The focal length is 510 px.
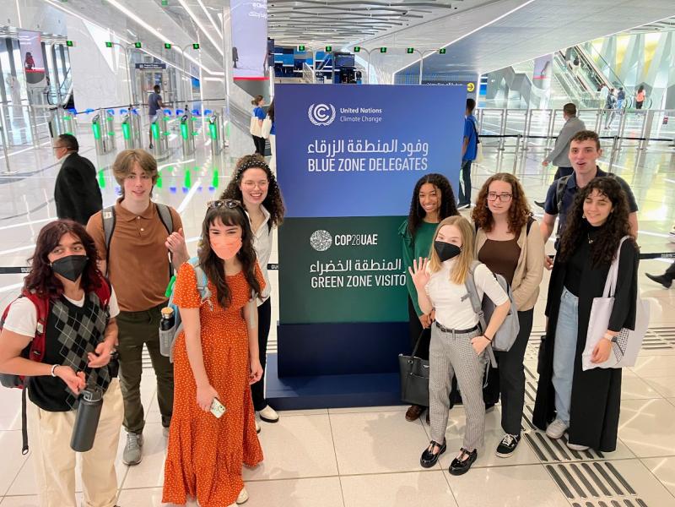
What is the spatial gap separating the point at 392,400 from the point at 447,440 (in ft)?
1.46

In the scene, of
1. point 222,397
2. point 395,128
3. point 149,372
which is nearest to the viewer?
point 222,397

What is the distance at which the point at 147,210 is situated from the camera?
2471 millimetres

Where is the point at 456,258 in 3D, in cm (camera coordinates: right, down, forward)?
(56, 3, 239)

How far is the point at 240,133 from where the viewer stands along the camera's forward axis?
12.2 meters

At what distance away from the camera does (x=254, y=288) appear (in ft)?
7.29

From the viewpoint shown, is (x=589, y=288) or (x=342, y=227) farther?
(x=342, y=227)

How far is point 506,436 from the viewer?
9.17ft

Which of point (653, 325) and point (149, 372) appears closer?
point (149, 372)

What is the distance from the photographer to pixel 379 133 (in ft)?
9.68

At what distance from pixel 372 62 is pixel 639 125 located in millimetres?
11881

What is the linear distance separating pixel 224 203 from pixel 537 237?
153cm

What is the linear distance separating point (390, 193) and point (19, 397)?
2641mm

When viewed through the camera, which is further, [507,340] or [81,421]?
[507,340]

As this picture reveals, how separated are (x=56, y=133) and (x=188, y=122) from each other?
312cm

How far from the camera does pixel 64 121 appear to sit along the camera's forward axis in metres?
12.5

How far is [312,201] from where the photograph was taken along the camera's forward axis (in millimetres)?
3018

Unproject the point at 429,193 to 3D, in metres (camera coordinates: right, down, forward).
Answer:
(0.49, -0.31, 2.69)

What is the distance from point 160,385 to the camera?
2818 mm

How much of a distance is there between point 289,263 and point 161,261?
0.85 meters

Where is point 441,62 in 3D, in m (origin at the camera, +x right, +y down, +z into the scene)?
(5.80, -10.59, 28.38)

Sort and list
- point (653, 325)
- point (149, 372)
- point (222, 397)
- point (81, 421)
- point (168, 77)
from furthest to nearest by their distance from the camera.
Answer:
point (168, 77) → point (653, 325) → point (149, 372) → point (222, 397) → point (81, 421)

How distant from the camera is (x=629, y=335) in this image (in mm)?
2498
